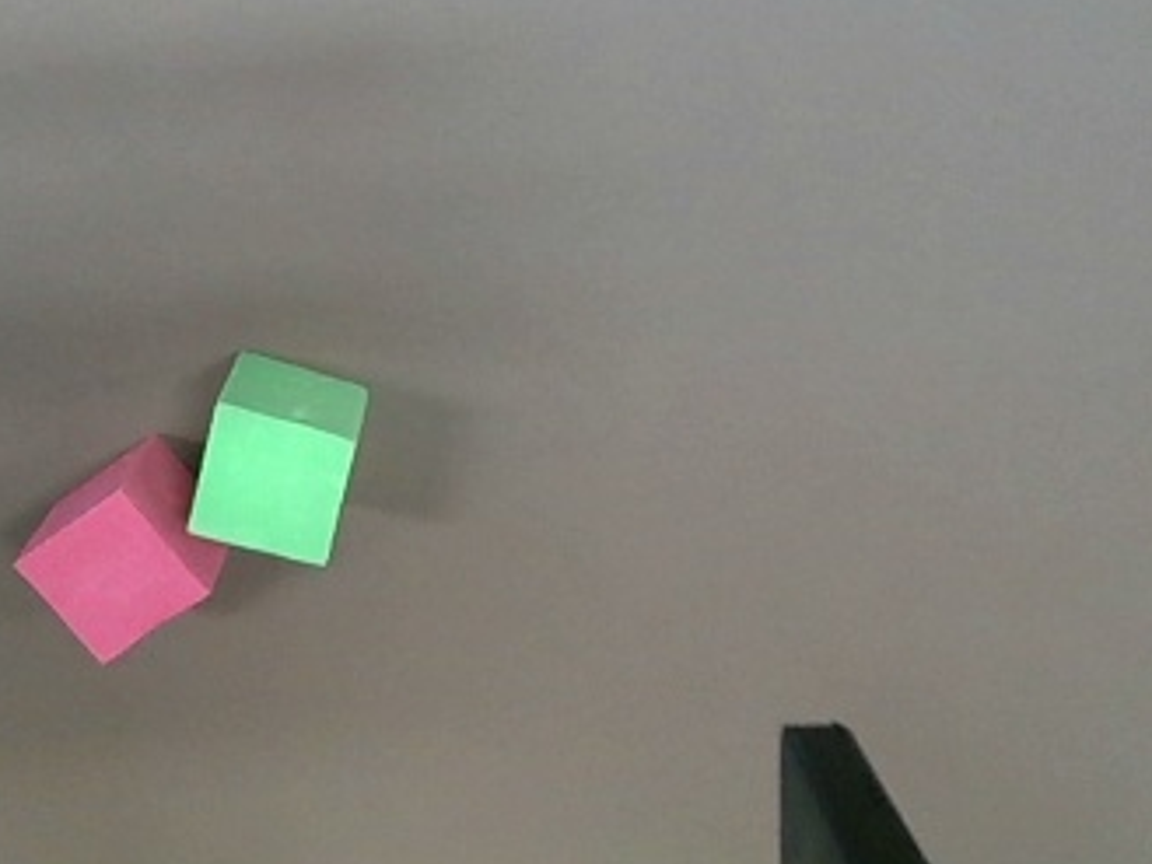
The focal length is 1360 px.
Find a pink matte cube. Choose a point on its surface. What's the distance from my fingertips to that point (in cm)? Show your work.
Where the fingertips would meet: at (384, 750), depth ≈ 16.4 cm
Pink matte cube: at (120, 564), depth ≈ 56.2 cm
Forward = object depth - fingertip depth = 56.2 - 16.4 = 39.8 cm
Right of the fingertips ≈ -13.6 cm
Down from the fingertips ≈ 6.8 cm
Distance = √(forward² + right² + down²) = √(39.8² + (-13.6)² + 6.8²) = 42.6 cm
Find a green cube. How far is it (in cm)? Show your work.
Position in the image: (281, 435)
Opposite edges: (256, 551), (302, 368)
Size in pixels = √((302 - 256)² + (551 - 368)²) = 189 px
Physical size ≈ 8.0 cm
Depth = focal length × physical size / size in pixels = 1360 × 8.0 / 189 = 57.6 cm
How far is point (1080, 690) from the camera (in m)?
0.636
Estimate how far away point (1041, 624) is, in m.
0.627
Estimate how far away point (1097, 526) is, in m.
0.614
